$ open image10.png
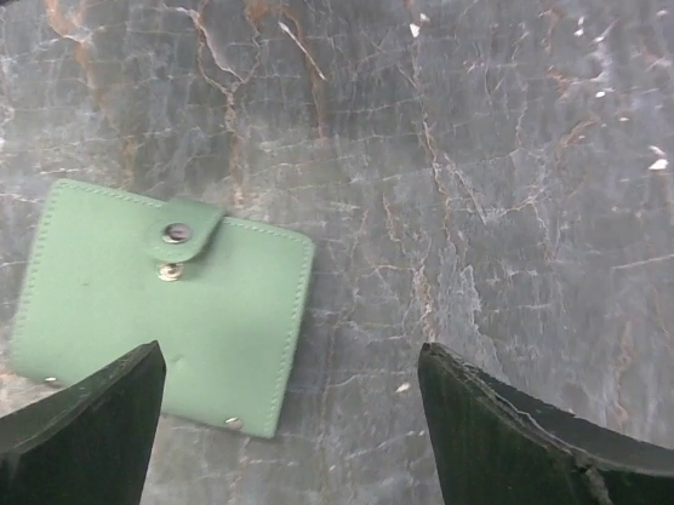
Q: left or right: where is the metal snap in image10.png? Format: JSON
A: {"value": "left"}
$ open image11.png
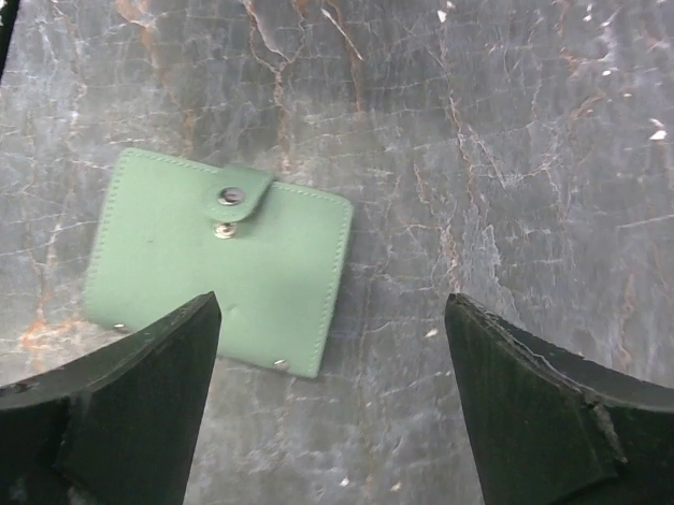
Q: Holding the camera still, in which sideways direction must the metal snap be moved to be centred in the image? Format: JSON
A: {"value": "right"}
